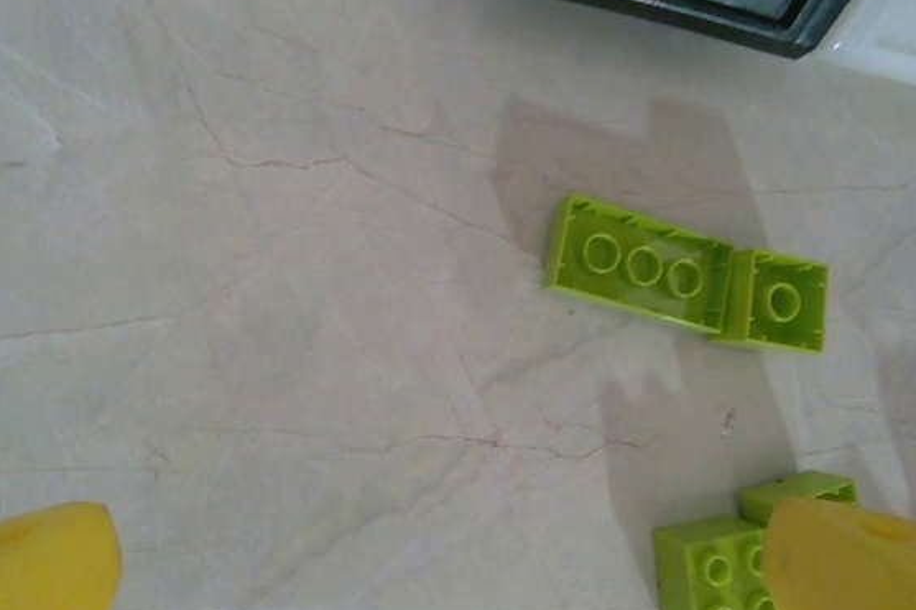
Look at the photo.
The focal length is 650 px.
Q: Relative to the long lime green brick seen at <617, 257>, is steering to the left a move toward or away from it?
[1] away from
[2] toward
A: [1] away from
Q: To centre the long lime green brick seen at <617, 257>, which direction would be counterproductive to pan, left or right?
[1] right
[2] left
A: [2] left
Q: Is the square green brick seen at <778, 290>'s pixel x-coordinate greater than half the image width?
[1] yes
[2] no
A: [1] yes
Q: In the camera image, if the gripper moves a little to the left, is it moving away from or toward the square green brick seen at <778, 290>?
[1] toward
[2] away from
A: [2] away from
